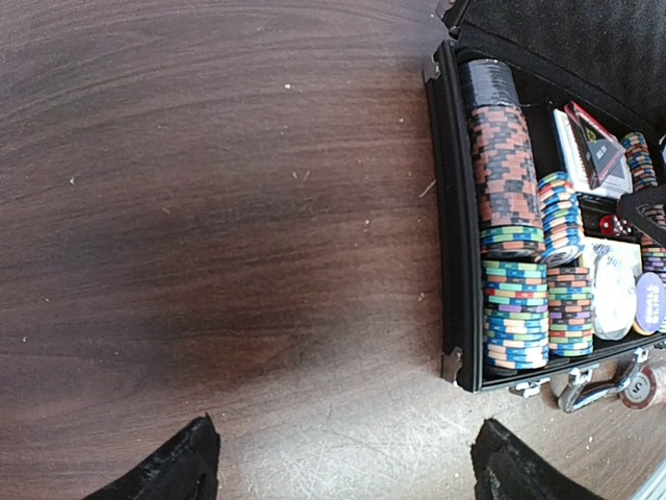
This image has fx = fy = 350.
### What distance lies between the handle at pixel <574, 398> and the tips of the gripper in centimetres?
I'd put it at 18.8 centimetres.

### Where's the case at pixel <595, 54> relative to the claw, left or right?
Hmm, right.

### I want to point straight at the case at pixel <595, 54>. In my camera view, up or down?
Needs to go up.

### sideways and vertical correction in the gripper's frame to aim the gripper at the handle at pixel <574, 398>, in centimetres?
Move 15.6 centimetres right and 7.7 centimetres down.

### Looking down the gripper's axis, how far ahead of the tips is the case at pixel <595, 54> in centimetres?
About 18.2 centimetres, forward only.

